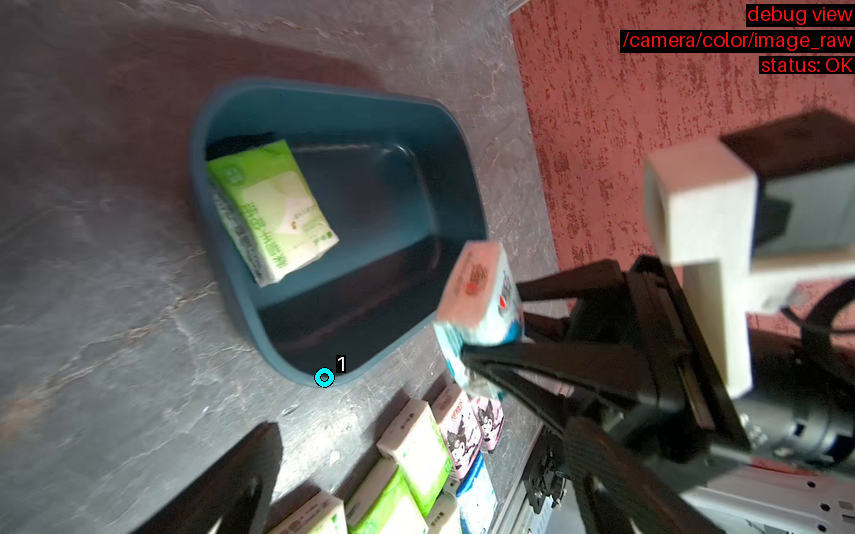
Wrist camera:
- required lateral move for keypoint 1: Left.
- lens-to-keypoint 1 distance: 6.5 inches.
